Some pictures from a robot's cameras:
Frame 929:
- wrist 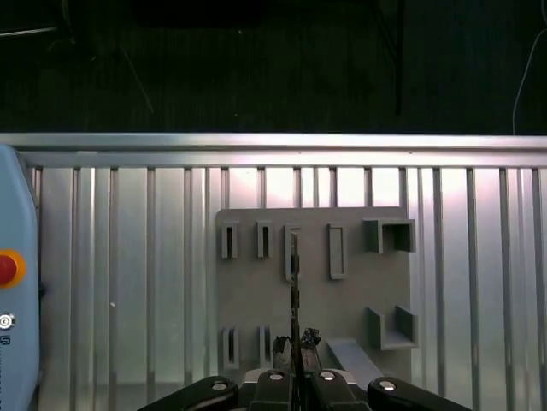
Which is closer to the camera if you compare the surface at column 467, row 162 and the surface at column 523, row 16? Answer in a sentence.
Of the surface at column 467, row 162 and the surface at column 523, row 16, the lower depth value goes to the surface at column 467, row 162.

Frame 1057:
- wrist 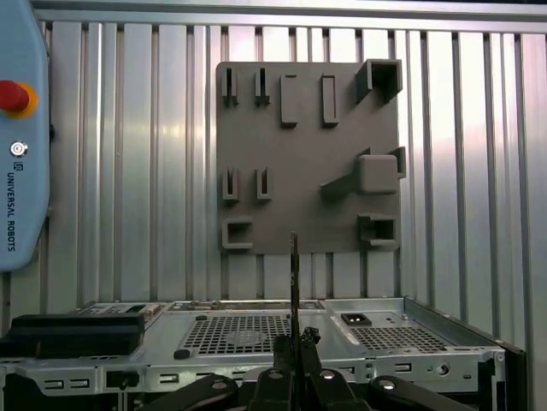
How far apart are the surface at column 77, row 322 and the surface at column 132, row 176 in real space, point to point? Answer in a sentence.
Measured in 3D, the distance from the surface at column 77, row 322 to the surface at column 132, row 176 is 7.1 inches.

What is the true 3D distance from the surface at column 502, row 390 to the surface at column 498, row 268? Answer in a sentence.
Measured point to point, the surface at column 502, row 390 and the surface at column 498, row 268 are 8.4 inches apart.

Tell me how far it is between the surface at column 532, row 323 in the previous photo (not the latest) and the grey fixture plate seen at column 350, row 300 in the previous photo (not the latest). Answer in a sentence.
The distance separating the surface at column 532, row 323 in the previous photo (not the latest) and the grey fixture plate seen at column 350, row 300 in the previous photo (not the latest) is roughly 8.4 inches.

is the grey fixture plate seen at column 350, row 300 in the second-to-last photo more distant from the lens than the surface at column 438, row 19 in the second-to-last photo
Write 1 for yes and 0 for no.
0

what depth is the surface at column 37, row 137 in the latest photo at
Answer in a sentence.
Along the camera's viewing axis, the surface at column 37, row 137 in the latest photo is 13.4 inches out.

